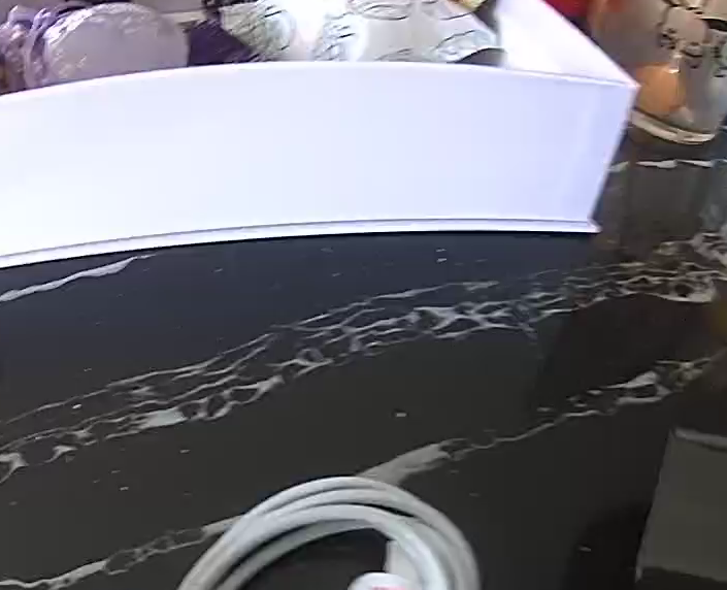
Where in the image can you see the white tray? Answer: (258, 158)
